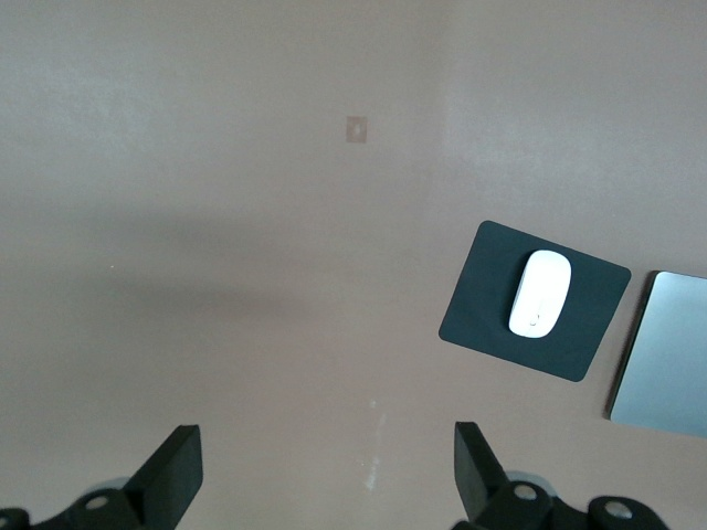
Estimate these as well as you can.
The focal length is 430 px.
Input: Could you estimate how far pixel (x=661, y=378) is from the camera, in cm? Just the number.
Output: 55.6
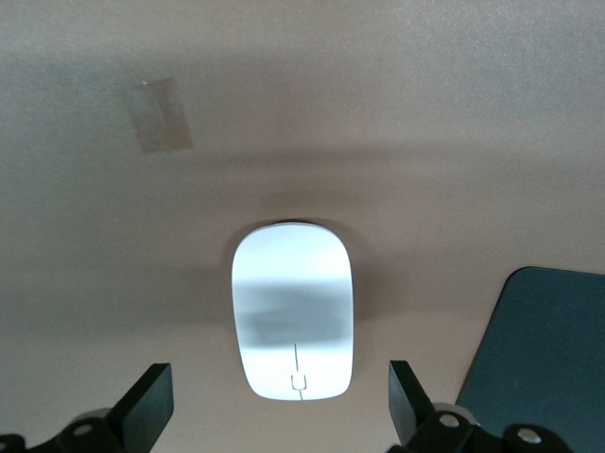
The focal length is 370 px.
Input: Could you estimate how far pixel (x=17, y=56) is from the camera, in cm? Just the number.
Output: 14.8
